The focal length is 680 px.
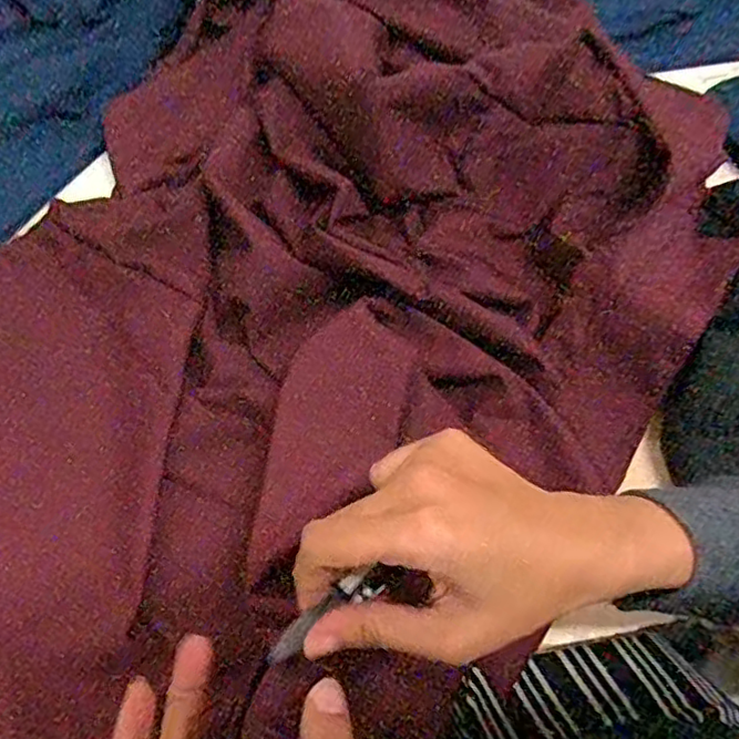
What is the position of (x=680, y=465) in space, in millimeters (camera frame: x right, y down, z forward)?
(195, 64, 449)

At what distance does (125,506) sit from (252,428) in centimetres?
9.5

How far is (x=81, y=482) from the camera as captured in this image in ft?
1.339

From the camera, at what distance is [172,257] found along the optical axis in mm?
496

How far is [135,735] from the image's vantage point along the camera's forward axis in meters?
0.248

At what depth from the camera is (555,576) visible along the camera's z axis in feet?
0.883

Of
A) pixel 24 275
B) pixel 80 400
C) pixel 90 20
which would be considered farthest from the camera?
pixel 90 20

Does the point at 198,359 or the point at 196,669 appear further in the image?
the point at 198,359

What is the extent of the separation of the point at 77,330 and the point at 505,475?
0.329 metres

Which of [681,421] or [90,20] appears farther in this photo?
[90,20]

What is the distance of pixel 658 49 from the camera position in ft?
3.132

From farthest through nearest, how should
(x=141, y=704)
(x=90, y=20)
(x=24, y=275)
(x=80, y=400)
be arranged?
(x=90, y=20) → (x=24, y=275) → (x=80, y=400) → (x=141, y=704)

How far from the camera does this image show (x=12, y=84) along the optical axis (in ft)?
2.094

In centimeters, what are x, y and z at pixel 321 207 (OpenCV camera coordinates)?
(-3.7, -11.6, 51.3)

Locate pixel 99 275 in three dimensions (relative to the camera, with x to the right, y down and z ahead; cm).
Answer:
(-20.2, -6.8, 49.6)

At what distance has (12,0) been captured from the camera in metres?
0.674

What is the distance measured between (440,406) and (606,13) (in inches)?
27.76

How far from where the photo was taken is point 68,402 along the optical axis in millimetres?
439

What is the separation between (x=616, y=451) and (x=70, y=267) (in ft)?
1.337

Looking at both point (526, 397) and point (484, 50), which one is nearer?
point (526, 397)

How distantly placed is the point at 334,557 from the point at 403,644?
45 millimetres

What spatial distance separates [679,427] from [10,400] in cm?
44.2

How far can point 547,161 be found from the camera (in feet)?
1.782
